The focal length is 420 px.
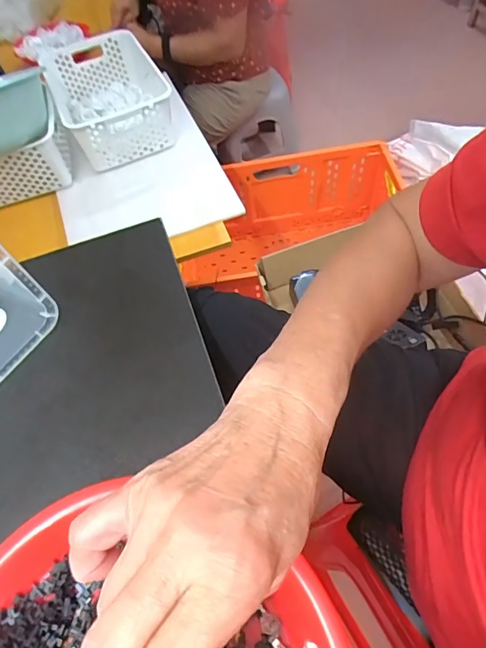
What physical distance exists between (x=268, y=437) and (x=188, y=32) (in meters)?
1.21

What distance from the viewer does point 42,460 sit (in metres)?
0.30

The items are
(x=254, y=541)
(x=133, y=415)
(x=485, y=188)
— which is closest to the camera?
(x=254, y=541)

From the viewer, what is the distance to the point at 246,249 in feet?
4.58

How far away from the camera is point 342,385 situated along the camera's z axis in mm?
220

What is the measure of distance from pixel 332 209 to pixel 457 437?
3.751 ft

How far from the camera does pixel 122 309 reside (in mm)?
377

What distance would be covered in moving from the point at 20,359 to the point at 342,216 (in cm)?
122.3

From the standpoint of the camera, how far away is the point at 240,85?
1172 mm

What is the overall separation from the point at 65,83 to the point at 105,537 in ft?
3.37

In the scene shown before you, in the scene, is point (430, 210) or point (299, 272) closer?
point (430, 210)

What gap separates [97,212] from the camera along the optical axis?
2.662 feet

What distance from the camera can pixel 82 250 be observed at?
1.354 ft

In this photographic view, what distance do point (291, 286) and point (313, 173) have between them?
0.58 m

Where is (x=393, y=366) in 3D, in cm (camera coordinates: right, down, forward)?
(15.6, 4.4, 43.4)

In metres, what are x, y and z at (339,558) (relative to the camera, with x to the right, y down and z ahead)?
(0.136, 0.330, 0.587)

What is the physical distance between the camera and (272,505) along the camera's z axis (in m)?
0.16

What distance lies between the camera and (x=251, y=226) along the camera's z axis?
1369 millimetres

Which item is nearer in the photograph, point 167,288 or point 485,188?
point 485,188

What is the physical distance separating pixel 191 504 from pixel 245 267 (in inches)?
48.75

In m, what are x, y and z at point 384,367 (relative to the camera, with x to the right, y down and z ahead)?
(0.147, 0.046, 0.434)

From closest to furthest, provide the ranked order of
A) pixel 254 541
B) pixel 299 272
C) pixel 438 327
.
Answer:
1. pixel 254 541
2. pixel 438 327
3. pixel 299 272

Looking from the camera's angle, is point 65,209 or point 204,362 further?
point 65,209
